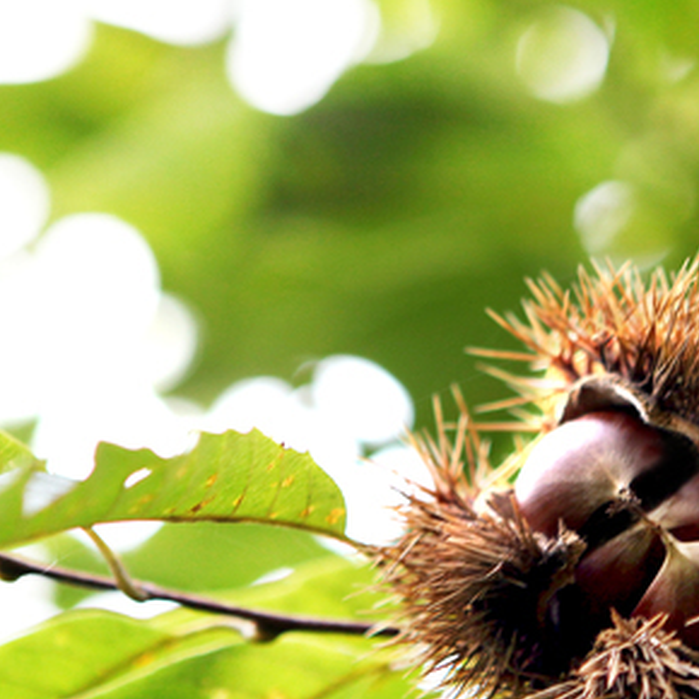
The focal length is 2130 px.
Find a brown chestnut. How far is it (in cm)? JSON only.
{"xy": [586, 468], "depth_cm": 33.1}
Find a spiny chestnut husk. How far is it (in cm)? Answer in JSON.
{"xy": [654, 555], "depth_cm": 32.3}
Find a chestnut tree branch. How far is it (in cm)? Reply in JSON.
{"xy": [181, 598], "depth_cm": 34.1}
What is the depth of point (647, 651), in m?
0.310
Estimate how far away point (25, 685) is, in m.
0.363
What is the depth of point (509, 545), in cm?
32.6
